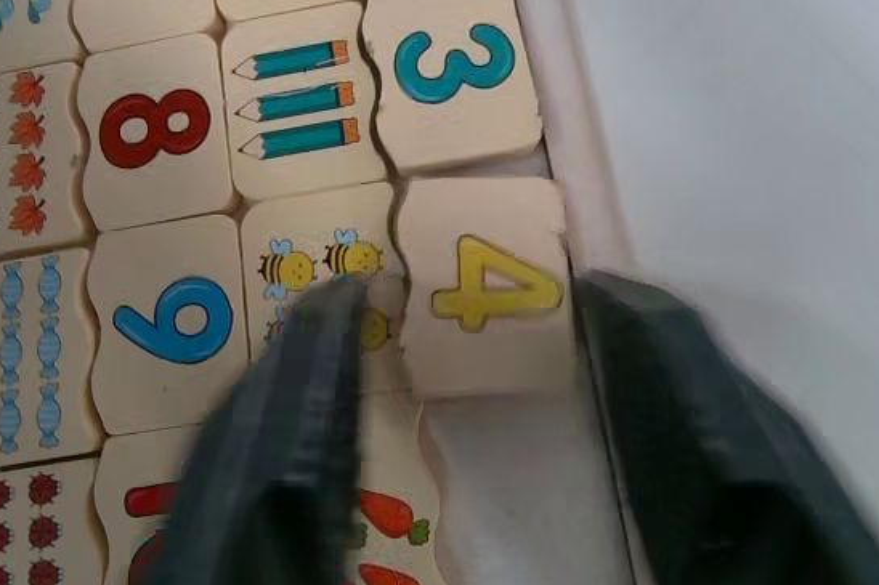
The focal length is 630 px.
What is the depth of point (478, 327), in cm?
10.2
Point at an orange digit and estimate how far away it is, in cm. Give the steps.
Location: (121, 153)
Edge pixels: (100, 141), (208, 108)
Size in pixels = √((208 - 100)² + (141 - 108)²) = 113 px
True size ≈ 2.1 cm
Depth = focal length · true size / size in pixels = 630 · 2.1 / 113 = 11.7 cm
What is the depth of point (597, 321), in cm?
9.3
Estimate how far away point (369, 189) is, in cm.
11.1
